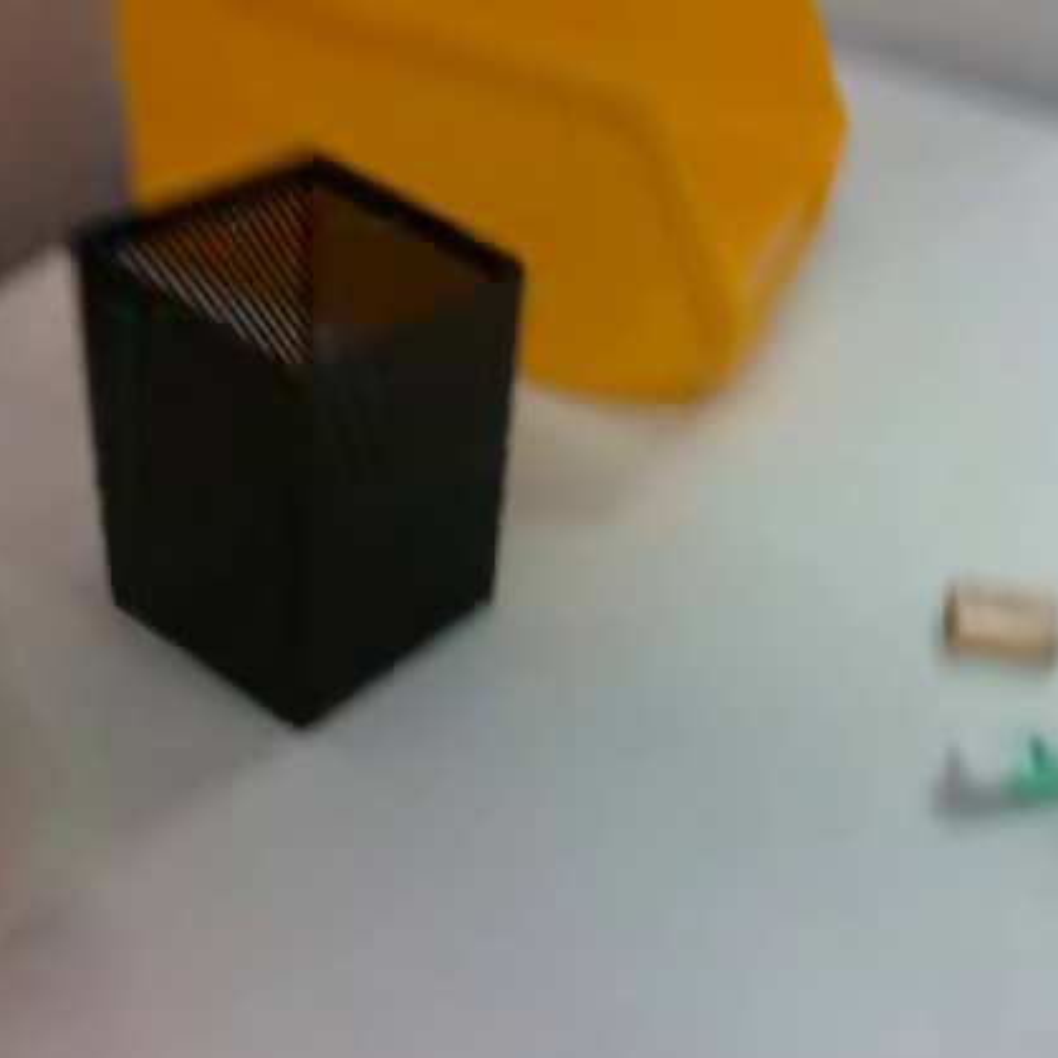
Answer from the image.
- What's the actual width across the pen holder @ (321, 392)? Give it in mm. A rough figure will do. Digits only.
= 95
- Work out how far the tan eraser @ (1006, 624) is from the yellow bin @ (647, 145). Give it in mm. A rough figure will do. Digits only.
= 169
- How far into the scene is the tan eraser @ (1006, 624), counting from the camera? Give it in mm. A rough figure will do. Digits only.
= 445
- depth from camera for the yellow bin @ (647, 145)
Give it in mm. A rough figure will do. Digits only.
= 423
